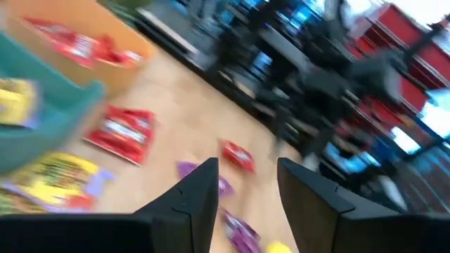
What two moves in the plane perpendicular to the gripper's axis would put the TCP in line with the yellow candy packet at pixel 19,91 (cm)? Round it. Say it as you would aloud.
left: twenty-seven centimetres, then up: zero centimetres

Distance between end-effector fingertips and the purple crinkly candy packet at pixel 244,238 (cm)? Round it. Say it as you would aloud.
twenty-seven centimetres

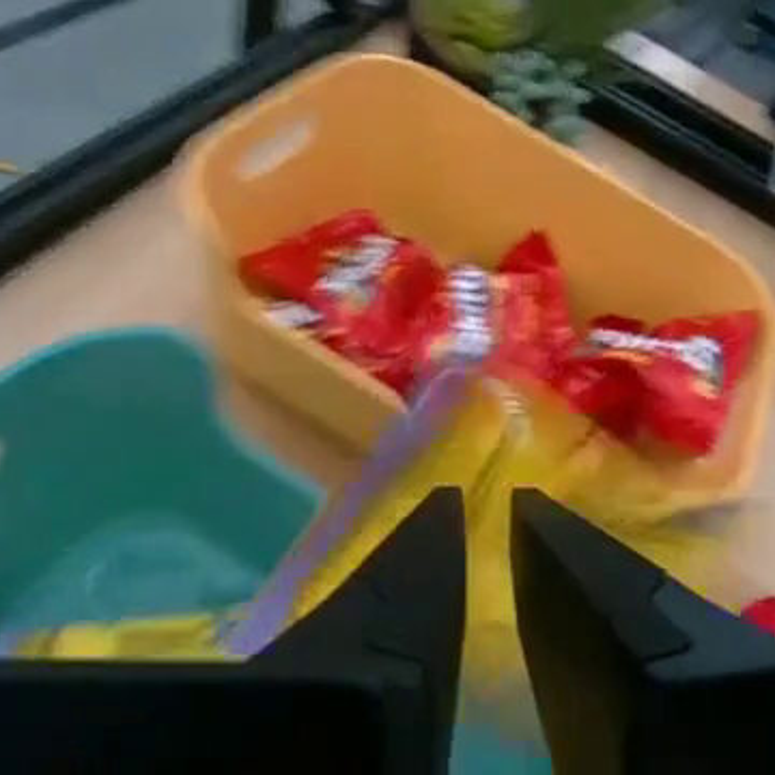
What two moves in the plane perpendicular to the gripper's axis would put the TCP in line with the orange bin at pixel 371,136 (cm)? Round it. Say it as you would aloud.
left: four centimetres, then up: six centimetres

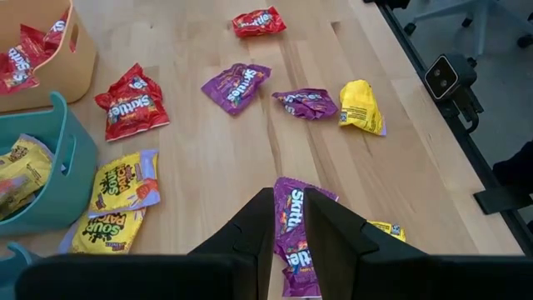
What two moves in the plane perpendicular to the gripper's axis would put the TCP in line with the purple packet at pixel 231,87 (cm)? Round it. Say it as you would aloud.
left: six centimetres, then up: one centimetre

